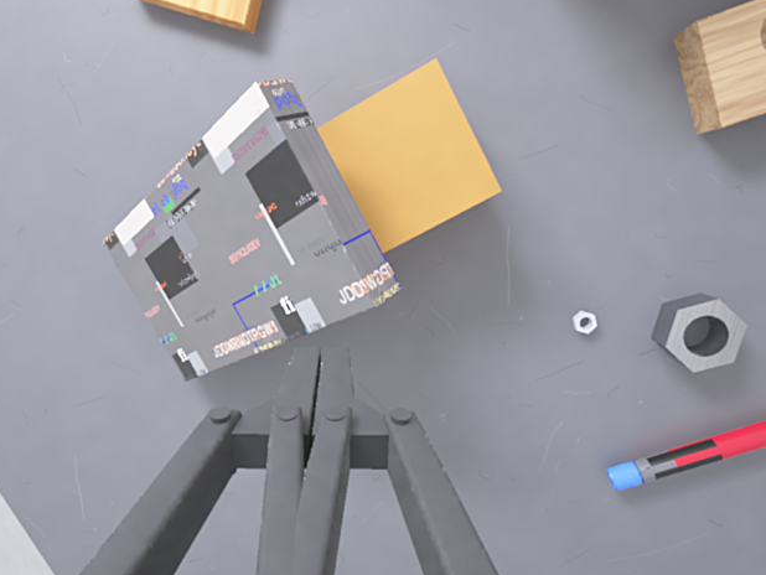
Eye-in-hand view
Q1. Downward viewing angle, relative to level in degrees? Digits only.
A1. 79

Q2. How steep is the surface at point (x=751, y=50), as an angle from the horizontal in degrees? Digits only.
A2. 0

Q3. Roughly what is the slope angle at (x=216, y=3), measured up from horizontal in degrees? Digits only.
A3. 0

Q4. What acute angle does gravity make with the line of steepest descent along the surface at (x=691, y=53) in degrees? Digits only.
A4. 0

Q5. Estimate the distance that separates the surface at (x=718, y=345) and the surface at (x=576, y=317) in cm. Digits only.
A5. 7

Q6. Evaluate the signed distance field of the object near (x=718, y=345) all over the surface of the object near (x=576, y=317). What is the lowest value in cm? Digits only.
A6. 3

